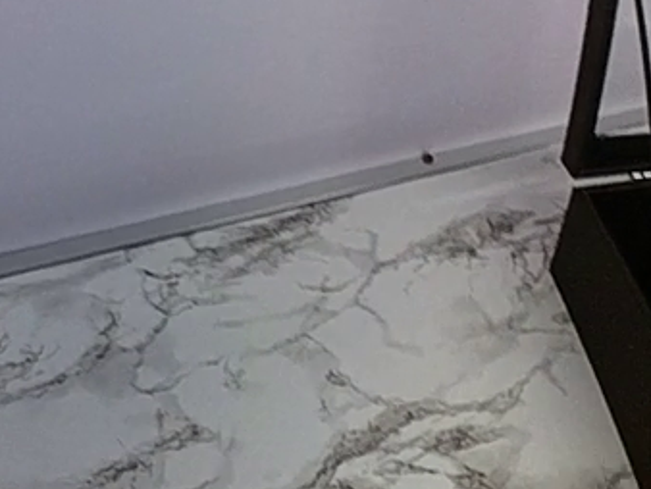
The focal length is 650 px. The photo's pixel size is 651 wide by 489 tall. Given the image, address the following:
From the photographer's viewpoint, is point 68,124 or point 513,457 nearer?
point 513,457

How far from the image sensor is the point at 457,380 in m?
0.380

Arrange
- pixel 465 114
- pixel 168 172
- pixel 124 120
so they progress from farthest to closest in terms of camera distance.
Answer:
pixel 465 114 → pixel 168 172 → pixel 124 120

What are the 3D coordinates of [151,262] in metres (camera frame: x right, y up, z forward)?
(-0.123, -0.014, 0.450)

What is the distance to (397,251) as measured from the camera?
454 mm

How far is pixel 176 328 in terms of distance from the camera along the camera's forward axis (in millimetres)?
411

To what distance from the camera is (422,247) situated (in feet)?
1.492

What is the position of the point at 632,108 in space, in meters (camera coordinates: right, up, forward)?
(0.198, 0.084, 0.379)

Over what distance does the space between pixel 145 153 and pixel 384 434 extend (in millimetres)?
254

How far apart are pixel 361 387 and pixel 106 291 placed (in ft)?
0.615

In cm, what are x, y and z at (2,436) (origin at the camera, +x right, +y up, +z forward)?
(-19.5, -12.0, 35.3)

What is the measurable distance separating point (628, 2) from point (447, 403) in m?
0.251

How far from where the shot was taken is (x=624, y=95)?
367mm

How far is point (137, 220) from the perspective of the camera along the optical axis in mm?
484

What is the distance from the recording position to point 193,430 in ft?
1.181

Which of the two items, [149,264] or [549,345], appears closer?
[549,345]

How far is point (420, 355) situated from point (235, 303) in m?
0.125

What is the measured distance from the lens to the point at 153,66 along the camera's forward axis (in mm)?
403

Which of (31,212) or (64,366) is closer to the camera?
(64,366)

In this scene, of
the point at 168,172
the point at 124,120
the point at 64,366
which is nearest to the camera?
the point at 64,366

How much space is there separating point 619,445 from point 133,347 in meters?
0.303

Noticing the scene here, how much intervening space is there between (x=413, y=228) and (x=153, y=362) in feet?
0.673

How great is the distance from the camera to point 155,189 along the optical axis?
0.475 meters
